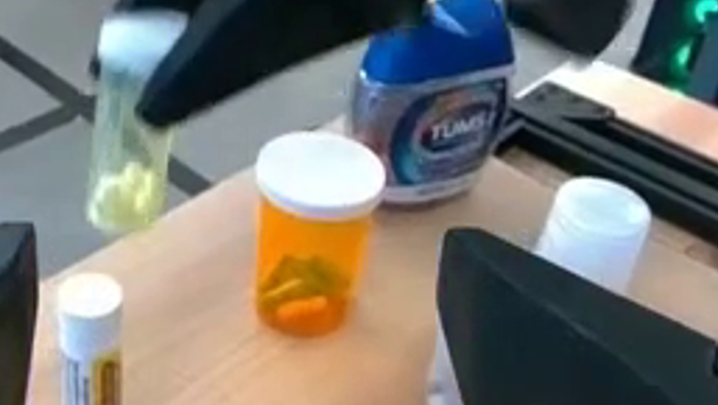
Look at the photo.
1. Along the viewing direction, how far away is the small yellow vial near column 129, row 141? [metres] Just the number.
0.246
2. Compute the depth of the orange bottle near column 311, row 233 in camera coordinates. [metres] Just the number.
0.325
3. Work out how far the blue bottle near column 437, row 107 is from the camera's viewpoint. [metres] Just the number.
0.390
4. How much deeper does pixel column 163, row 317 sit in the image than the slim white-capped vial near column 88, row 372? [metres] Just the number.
0.090
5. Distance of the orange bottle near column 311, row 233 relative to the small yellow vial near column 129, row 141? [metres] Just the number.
0.095
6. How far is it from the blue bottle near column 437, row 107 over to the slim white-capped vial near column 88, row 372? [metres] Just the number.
0.193
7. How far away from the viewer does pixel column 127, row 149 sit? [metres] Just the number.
0.247
